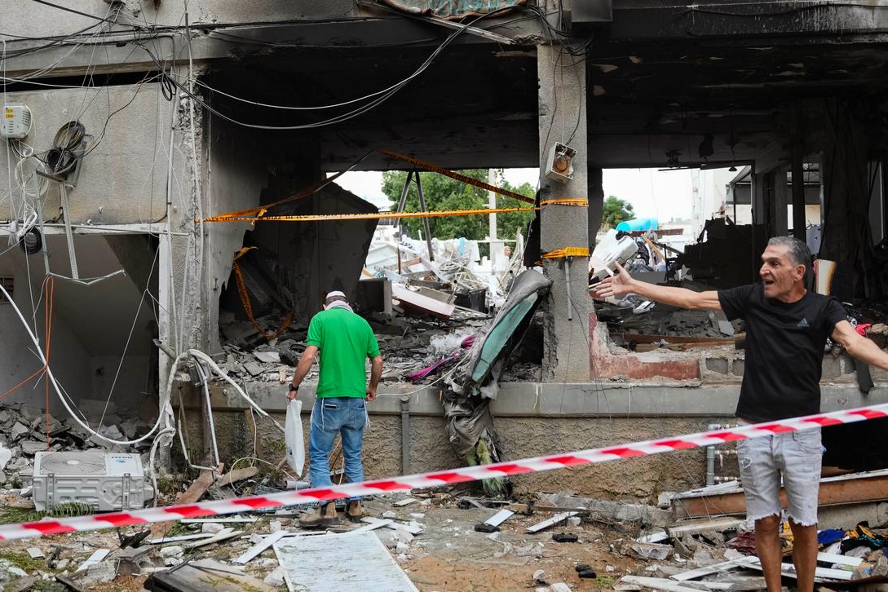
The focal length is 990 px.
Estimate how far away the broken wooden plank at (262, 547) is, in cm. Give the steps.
Edges: (234, 564), (284, 531)
Actual size ≈ 41.7 cm
Size in pixels = √((284 - 234)² + (564 - 531)²) = 60 px
Distance = focal length × actual size / size in pixels = 990 × 41.7 / 60 = 688.0 cm
